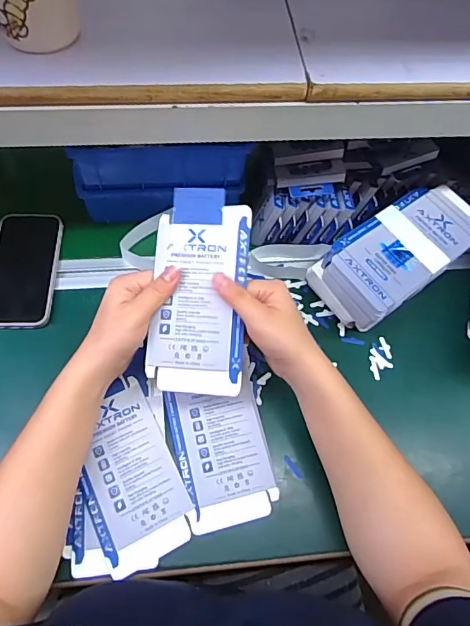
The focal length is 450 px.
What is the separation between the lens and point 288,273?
0.549 metres

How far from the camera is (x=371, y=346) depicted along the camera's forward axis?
521mm

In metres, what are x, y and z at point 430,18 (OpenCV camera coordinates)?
(0.181, -0.273, 0.416)

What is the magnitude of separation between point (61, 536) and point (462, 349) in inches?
18.28

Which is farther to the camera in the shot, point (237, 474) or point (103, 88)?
point (237, 474)

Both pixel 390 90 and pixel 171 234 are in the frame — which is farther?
pixel 171 234

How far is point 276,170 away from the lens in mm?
487

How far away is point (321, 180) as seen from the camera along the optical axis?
49.3cm

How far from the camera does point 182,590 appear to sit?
0.365 metres

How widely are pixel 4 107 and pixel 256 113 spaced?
0.230 meters

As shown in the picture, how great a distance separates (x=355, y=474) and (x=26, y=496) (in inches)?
10.85

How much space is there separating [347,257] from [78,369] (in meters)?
0.293

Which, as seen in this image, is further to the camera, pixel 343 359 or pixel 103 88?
pixel 343 359

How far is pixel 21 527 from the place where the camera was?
1.154 feet

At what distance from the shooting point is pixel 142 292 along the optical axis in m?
0.407

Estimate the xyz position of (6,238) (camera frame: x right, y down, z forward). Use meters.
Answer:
(-0.275, -0.089, 0.523)

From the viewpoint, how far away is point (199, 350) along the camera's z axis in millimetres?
410

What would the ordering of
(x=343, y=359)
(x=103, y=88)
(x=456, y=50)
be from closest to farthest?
(x=103, y=88), (x=456, y=50), (x=343, y=359)

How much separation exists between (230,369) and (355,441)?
0.407 feet

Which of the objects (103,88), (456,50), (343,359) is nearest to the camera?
(103,88)

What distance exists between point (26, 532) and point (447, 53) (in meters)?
0.536

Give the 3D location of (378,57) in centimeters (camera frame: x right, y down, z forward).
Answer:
(12.3, -22.0, 38.4)

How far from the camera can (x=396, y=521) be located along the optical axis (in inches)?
14.59
